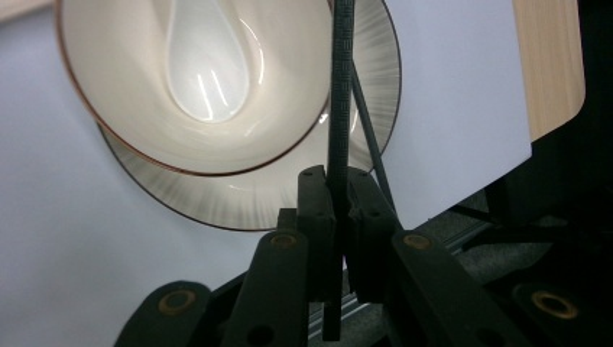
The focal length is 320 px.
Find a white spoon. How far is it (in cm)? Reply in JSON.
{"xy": [207, 70], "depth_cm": 17.3}
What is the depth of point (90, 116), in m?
0.190
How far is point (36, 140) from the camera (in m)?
0.185
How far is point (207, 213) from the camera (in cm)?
19.8
